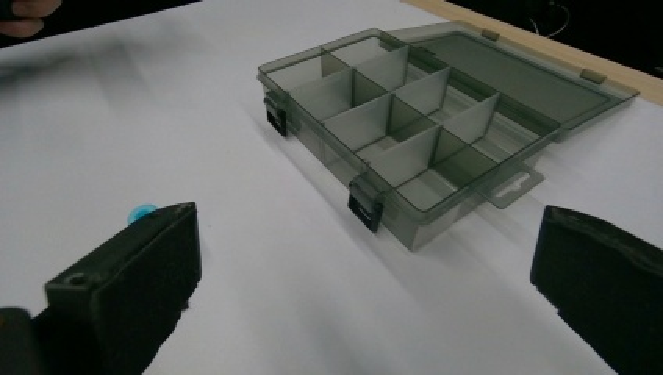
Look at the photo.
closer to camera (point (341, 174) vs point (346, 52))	Point (341, 174).
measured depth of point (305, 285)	7.8in.
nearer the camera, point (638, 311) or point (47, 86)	Point (638, 311).
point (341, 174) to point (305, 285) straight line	3.2in.
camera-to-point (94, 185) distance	10.3in.
